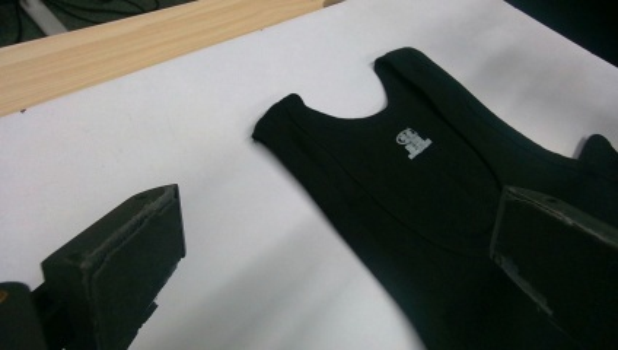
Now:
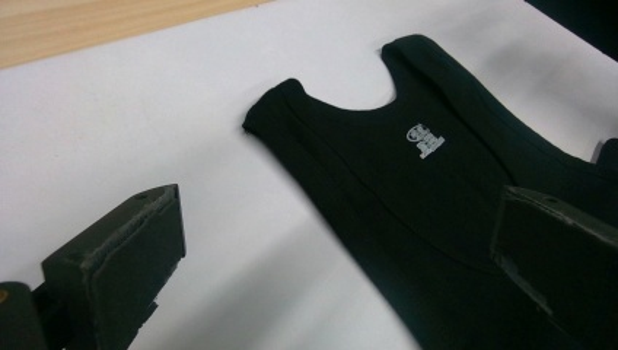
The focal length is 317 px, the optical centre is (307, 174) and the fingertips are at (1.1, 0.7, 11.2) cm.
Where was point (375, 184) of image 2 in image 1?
[367, 182]
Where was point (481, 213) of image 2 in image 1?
[464, 205]
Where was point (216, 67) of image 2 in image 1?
[228, 87]
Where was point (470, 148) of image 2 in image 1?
[455, 148]
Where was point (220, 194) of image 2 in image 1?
[235, 195]
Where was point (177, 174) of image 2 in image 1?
[199, 179]
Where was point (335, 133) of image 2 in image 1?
[332, 139]
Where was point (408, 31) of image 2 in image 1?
[400, 44]
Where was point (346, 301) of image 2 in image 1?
[344, 287]
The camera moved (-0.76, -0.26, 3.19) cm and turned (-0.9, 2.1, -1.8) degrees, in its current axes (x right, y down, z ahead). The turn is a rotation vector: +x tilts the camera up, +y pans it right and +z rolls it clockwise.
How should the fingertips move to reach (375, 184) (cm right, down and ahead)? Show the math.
Match in image 1: (367, 182)
Lens distortion: small
Corrected for the turn = (367, 182) rotated by (0.9, -2.1, 1.8) degrees = (355, 179)
Shift in x = 355 - 375 = -20 px
Pixels from centre = 355 - 307 = 48 px
Depth = (focal length * move right - pixels from centre * move ahead) / shift = (317 * (-0.76) - 48 * 3.19) / (-20) = (-240.92 - 153.12) / (-20) = -394.04 / (-20) = 19.7 cm
Right of the camera = (x - centre x) * depth / focal length = (375 - 307) * 19.7 / 317 = 4.2 cm
Down from the camera = (y - centre y) * depth / focal length = (184 - 174) * 19.7 / 317 = 0.6 cm
Offset = (right, down, depth) - fingertips = (4.2, 0.6, 19.7) - (1.1, 0.7, 11.2) = (3.1, -0.1, 8.5) cm
Between the fingers? no
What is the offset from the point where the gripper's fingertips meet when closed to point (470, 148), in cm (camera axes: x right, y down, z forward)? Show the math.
Match in image 1: (455, 148)
Lens distortion: small
Corrected for the turn = (455, 148) rotated by (0.9, -2.1, 1.8) degrees = (442, 148)
Shift in x = 442 - 470 = -28 px
Pixels from centre = 442 - 307 = 135 px
Depth = (focal length * move right - pixels from centre * move ahead) / shift = (317 * (-0.76) - 135 * 3.19) / (-28) = (-240.92 - 430.65) / (-28) = -671.57 / (-28) = 24.0 cm
Right of the camera = (x - centre x) * depth / focal length = (470 - 307) * 24.0 / 317 = 12.3 cm
Down from the camera = (y - centre y) * depth / focal length = (148 - 174) * 24.0 / 317 = -2.0 cm
Offset = (right, down, depth) - fingertips = (12.3, -2.0, 24.0) - (1.1, 0.7, 11.2) = (11.2, -2.7, 12.8) cm
Between the fingers? no
